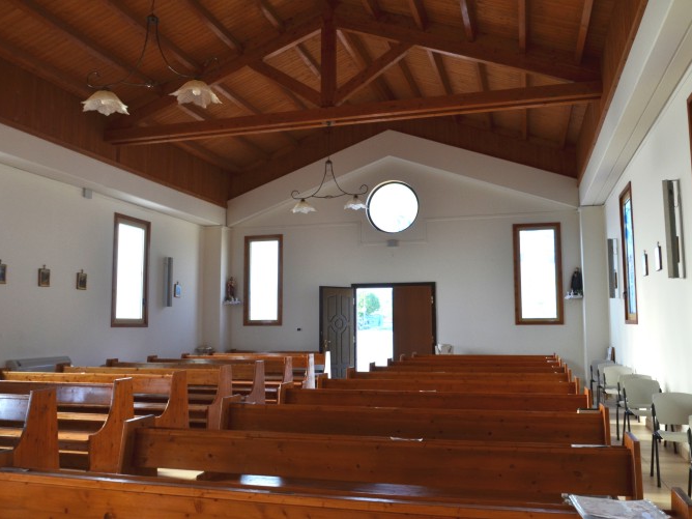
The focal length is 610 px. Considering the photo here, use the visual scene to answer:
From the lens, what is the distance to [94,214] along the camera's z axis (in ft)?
27.7

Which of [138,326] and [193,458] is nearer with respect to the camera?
[193,458]

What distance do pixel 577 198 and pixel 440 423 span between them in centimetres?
737

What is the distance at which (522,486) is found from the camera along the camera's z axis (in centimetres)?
215

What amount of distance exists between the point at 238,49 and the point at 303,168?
324 centimetres

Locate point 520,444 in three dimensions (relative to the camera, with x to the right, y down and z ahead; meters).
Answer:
(0.64, 0.68, 2.24)

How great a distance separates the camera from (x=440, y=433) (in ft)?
10.3

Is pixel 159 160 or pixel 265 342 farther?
pixel 265 342

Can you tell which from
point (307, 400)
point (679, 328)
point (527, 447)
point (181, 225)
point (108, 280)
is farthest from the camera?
point (181, 225)

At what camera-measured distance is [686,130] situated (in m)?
4.75

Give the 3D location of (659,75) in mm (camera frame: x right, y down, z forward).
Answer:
(2403, -1414, 4675)

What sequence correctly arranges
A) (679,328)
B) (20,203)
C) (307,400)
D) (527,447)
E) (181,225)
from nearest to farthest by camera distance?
1. (527,447)
2. (307,400)
3. (679,328)
4. (20,203)
5. (181,225)

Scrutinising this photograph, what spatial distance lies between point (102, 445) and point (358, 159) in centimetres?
756

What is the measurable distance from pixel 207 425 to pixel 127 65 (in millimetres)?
4623

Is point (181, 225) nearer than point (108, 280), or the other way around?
point (108, 280)

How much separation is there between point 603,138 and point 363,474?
5.55 metres

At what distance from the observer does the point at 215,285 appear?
36.1ft

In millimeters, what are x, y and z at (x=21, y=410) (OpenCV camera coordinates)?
(-1805, 841, 3437)

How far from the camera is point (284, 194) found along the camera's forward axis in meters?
10.9

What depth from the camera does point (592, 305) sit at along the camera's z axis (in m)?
9.38

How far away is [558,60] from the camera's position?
662cm

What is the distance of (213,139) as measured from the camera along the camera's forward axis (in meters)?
9.80

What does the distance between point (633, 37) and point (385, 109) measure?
118 inches
